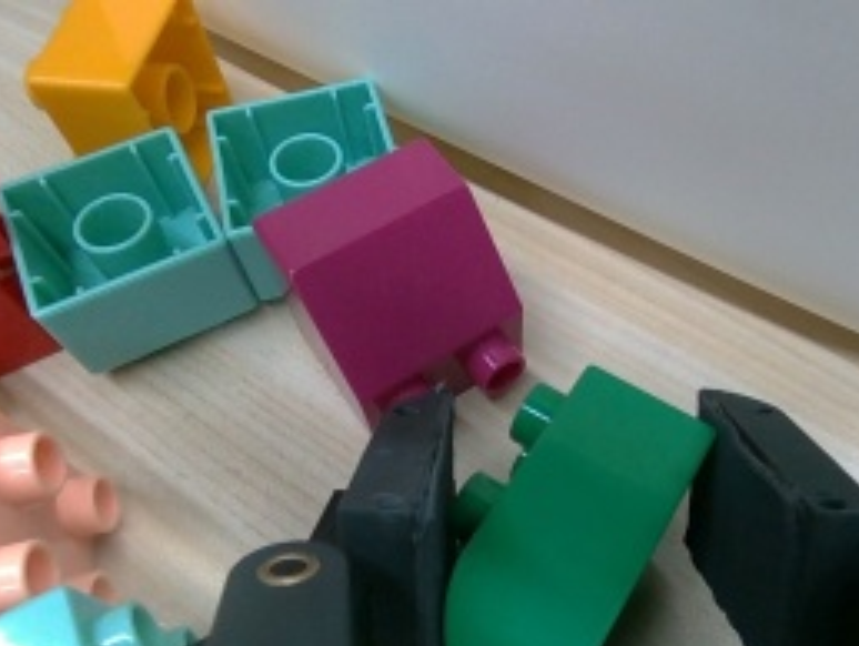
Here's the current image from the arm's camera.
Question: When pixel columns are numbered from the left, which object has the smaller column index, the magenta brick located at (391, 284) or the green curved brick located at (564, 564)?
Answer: the magenta brick

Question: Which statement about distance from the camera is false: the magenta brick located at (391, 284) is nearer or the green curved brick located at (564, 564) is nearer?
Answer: the magenta brick is nearer

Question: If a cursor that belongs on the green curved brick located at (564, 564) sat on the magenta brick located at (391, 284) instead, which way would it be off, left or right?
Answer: left

